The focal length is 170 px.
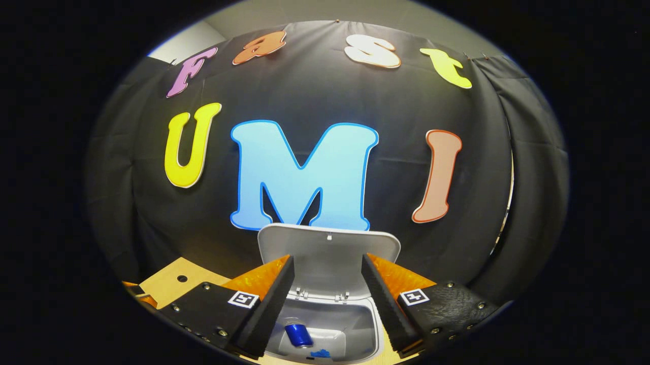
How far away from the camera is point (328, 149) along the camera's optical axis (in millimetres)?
346

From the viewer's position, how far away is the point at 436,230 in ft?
1.35

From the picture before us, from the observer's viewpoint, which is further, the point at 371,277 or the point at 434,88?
the point at 434,88

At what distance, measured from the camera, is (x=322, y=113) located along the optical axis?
346 millimetres

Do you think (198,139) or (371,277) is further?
(198,139)

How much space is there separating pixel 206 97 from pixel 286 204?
49.1 centimetres

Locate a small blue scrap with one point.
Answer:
[319,353]

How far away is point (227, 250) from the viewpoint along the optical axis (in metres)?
0.42

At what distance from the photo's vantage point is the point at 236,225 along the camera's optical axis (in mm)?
370

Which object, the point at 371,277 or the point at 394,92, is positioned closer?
the point at 371,277

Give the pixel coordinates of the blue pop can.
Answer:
[298, 336]

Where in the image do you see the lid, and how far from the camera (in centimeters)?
(327, 256), 19.7 centimeters

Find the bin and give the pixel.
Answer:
(368, 329)

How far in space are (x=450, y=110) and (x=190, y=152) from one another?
0.82 meters

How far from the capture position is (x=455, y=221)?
40.5cm

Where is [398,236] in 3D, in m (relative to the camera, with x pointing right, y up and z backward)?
(0.203, -0.157, -0.410)

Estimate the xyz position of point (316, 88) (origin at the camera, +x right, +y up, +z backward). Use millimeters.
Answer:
(-25, 283, -340)

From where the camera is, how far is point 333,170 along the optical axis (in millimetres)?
351

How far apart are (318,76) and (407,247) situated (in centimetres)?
61.1

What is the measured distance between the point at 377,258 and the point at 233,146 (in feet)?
1.33

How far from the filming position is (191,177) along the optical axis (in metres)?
0.37
